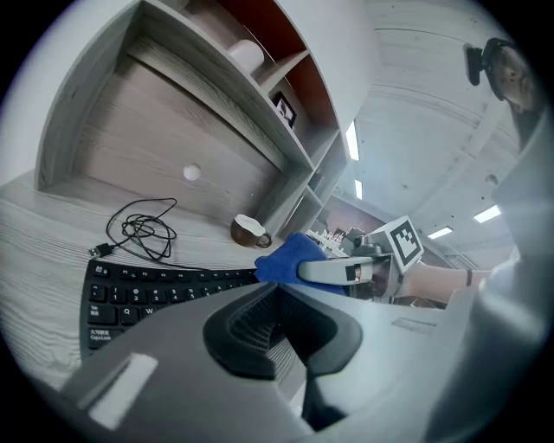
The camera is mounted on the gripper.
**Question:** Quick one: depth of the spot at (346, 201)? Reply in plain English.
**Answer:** Looking through the camera, the spot at (346, 201) is about 203.1in away.

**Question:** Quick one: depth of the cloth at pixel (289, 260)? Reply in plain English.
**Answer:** Looking through the camera, the cloth at pixel (289, 260) is about 7.2in away.

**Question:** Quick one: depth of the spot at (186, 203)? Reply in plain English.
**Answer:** Looking through the camera, the spot at (186, 203) is about 13.7in away.

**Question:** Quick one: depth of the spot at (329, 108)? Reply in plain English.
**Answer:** Looking through the camera, the spot at (329, 108) is about 14.3in away.

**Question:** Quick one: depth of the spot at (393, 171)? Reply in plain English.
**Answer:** Looking through the camera, the spot at (393, 171) is about 89.5in away.

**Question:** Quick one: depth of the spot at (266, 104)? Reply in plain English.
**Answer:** Looking through the camera, the spot at (266, 104) is about 9.0in away.

